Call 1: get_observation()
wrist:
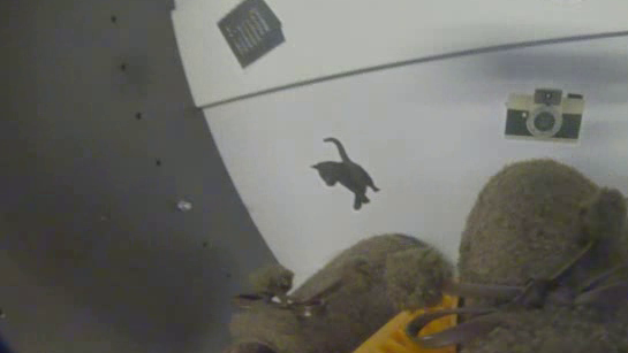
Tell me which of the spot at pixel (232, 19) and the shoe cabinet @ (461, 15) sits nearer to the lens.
The closer one is the shoe cabinet @ (461, 15).

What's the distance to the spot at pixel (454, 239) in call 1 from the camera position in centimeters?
Approximately 23.2 centimeters.

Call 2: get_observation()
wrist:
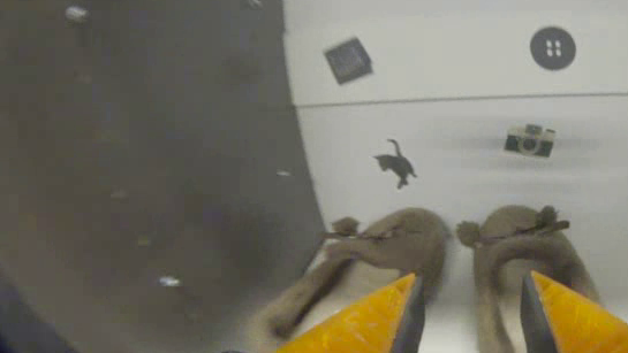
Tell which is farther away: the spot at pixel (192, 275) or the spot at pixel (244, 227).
Looks like the spot at pixel (244, 227).

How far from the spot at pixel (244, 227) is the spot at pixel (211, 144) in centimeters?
They're about 7.5 centimeters apart.

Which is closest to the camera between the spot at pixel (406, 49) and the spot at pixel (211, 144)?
The spot at pixel (211, 144) is closer.

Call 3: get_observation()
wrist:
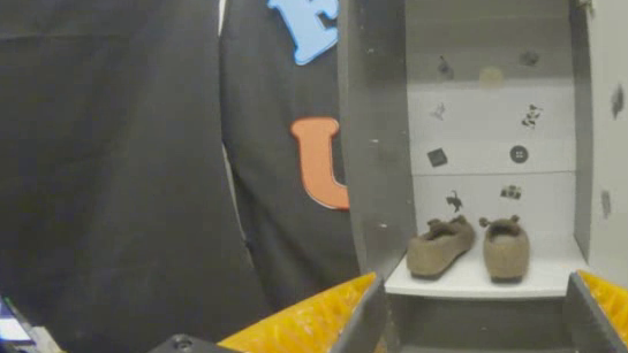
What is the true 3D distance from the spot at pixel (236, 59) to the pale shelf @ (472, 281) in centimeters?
Just about 106.3 centimeters.

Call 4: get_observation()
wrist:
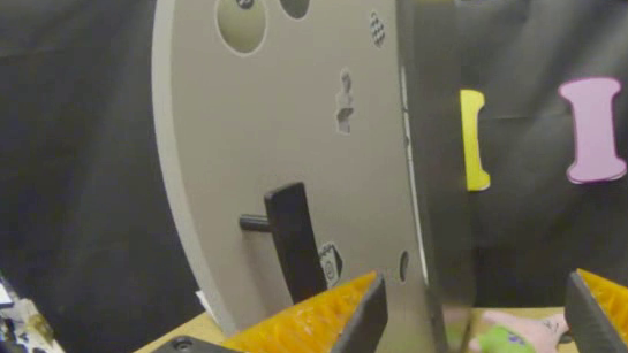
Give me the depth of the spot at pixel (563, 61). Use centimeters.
Looks like 75.9 centimeters.

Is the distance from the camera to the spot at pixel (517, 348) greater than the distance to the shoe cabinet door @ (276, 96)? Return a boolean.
true

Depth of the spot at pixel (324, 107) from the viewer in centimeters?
Close to 33.6 centimeters.

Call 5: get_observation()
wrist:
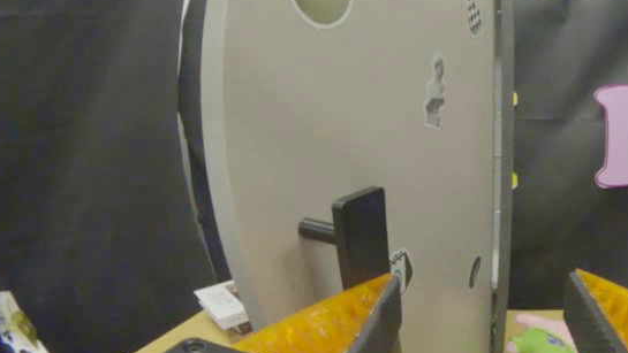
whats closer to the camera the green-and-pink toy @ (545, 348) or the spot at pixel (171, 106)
The green-and-pink toy @ (545, 348) is in front.

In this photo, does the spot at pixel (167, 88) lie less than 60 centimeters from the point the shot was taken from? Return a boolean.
false

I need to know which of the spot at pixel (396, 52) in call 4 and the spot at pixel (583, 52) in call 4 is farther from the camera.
I think the spot at pixel (583, 52) in call 4.

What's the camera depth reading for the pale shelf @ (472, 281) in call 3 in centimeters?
It's 56.8 centimeters away.

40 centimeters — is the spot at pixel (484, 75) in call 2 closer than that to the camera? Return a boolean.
true

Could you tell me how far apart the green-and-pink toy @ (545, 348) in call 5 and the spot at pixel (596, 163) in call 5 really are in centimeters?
Just about 57.2 centimeters.

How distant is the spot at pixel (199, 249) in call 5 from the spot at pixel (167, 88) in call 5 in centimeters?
About 64.6 centimeters, straight-line.

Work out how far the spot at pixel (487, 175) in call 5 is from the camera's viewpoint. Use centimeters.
About 40.6 centimeters from the camera.

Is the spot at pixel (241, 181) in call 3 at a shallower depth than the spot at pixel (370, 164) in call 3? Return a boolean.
false

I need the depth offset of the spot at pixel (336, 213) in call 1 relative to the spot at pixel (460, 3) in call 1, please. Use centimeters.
Depth difference is 9.3 centimeters.

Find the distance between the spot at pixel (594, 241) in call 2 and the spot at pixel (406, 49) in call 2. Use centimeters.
Best guess: 27.6 centimeters.

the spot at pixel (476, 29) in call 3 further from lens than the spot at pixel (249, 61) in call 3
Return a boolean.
false

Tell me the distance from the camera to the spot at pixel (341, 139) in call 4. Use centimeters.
Its depth is about 36.0 centimeters.

